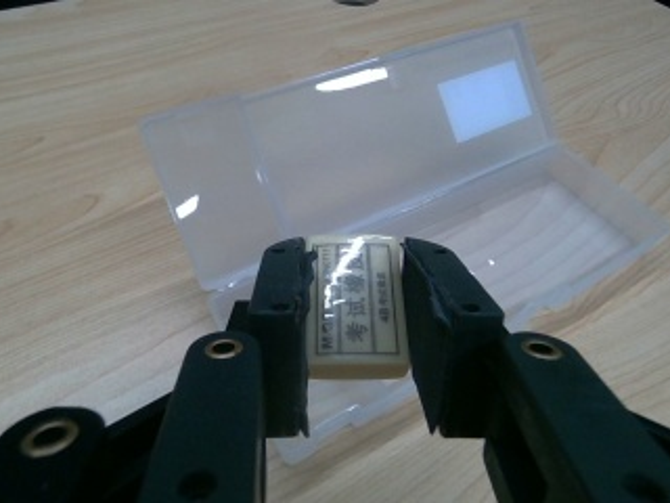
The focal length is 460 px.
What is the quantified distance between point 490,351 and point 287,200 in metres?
0.14

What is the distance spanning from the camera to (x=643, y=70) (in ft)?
1.17

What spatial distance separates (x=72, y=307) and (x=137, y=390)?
2.09 inches

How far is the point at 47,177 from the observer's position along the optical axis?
0.793 feet

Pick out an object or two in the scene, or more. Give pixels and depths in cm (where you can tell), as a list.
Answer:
- cream eraser (359,309)
- white label (488,99): 24.8 cm

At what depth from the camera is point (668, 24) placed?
1.339 ft

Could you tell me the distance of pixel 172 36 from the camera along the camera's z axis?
1.117 feet

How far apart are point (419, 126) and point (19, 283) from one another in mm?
204

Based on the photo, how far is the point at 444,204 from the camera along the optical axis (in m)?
0.24

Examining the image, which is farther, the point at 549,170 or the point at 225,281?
the point at 549,170

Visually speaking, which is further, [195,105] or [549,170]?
[549,170]

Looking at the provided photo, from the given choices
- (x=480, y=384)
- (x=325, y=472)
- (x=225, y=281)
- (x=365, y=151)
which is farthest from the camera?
(x=365, y=151)

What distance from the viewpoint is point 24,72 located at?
0.30 metres

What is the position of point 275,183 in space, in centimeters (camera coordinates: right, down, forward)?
(-2.6, -3.0, 19.6)

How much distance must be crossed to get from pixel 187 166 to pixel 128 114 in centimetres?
13.7

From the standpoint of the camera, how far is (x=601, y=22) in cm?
40.2

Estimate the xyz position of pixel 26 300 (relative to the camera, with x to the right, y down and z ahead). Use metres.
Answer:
(-0.139, 0.022, 0.195)

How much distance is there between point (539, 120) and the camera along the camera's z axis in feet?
0.87
